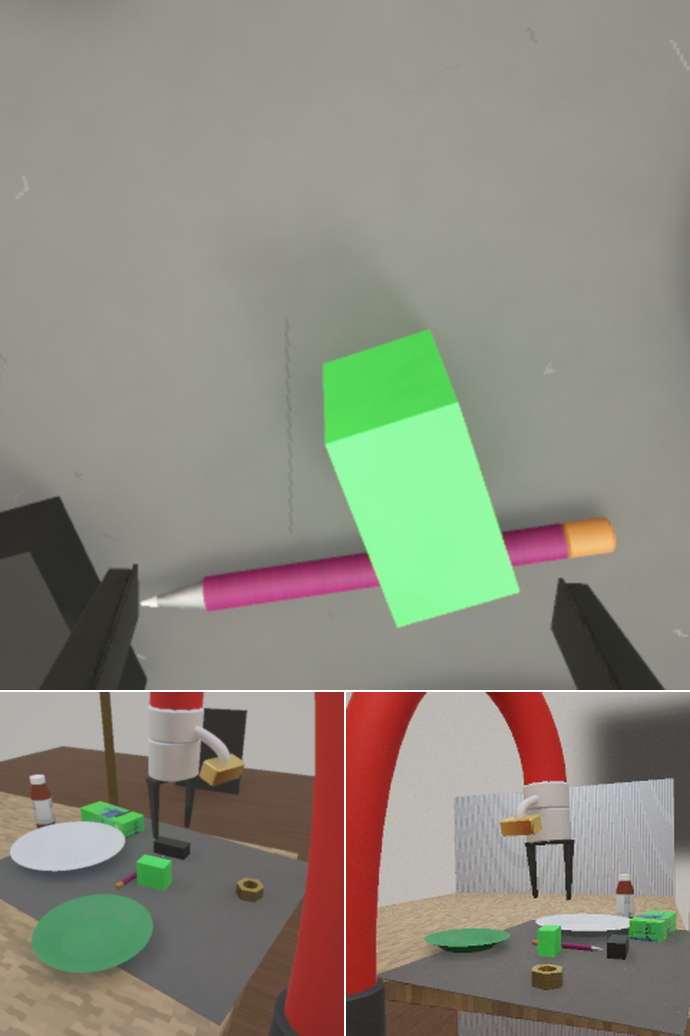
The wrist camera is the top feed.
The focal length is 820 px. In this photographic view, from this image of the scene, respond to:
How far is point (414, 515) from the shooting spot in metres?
0.183

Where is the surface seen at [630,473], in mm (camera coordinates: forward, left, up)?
(232, -79, -36)

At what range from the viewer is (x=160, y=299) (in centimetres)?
20.7

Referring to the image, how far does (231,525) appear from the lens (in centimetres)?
23.3

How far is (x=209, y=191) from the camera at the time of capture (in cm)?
19.8

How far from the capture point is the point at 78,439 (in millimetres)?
221

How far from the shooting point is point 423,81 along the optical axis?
19.0 cm

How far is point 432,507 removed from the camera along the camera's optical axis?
182 mm

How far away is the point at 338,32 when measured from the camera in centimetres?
18.5

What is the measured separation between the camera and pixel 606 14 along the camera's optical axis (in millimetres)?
186
